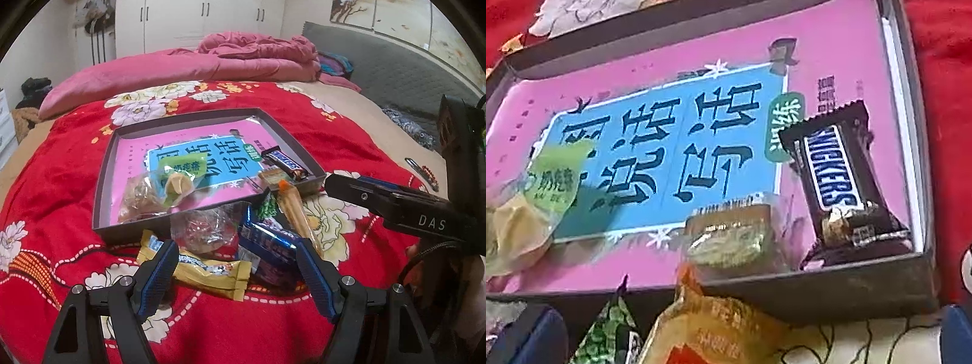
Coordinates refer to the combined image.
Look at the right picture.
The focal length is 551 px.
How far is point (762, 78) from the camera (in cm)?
31.5
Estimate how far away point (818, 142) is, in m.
0.237
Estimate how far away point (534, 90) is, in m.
0.400
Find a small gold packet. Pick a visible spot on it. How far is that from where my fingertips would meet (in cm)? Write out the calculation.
Where the fingertips would meet: at (762, 312), depth ≈ 12.9 cm
Small gold packet: at (732, 238), depth ≈ 20.3 cm
Ahead = object depth - fingertip depth = 20.3 - 12.9 = 7.4 cm
Right of the fingertips ≈ -1.0 cm
Down from the fingertips ≈ -0.8 cm
Straight-line distance = √(ahead² + right² + down²) = √(7.4² + (-1.0)² + (-0.8)²) = 7.5 cm
